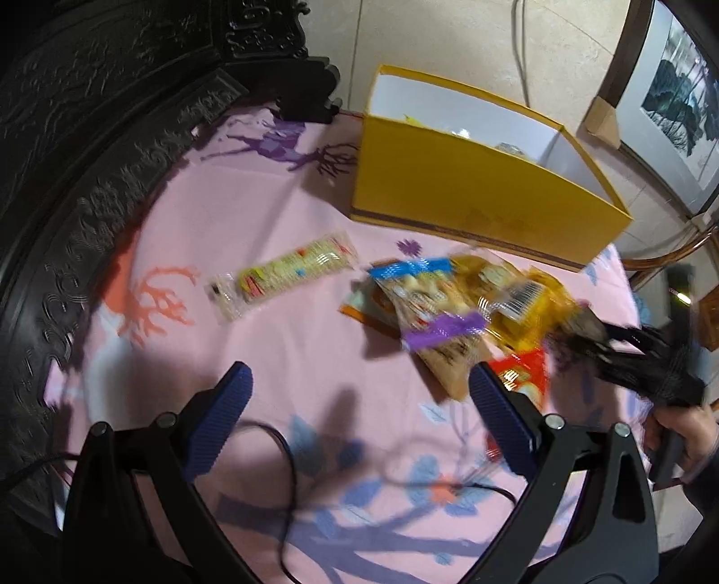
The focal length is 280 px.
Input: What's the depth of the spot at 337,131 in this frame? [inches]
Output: Around 15.4 inches.
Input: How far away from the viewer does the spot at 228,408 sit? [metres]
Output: Around 0.087 metres.
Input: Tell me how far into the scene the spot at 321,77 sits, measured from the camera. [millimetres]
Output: Around 329 millimetres.
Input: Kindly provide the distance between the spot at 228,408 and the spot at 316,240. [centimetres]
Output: Around 19.9 centimetres.
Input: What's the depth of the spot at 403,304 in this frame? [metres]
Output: Around 0.190 metres.
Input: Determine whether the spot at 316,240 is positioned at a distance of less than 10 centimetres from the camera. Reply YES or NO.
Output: NO.
